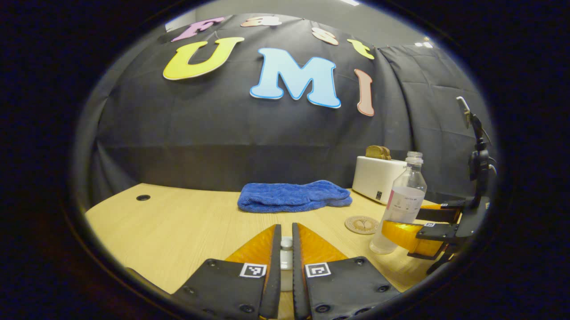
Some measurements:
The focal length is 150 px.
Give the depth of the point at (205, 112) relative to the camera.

42.2 cm

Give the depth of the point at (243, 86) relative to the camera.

44.1 cm

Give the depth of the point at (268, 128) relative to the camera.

48.9 cm

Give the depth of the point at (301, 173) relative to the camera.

55.0 cm

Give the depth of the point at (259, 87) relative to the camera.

45.5 cm

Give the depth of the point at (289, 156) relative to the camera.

52.5 cm

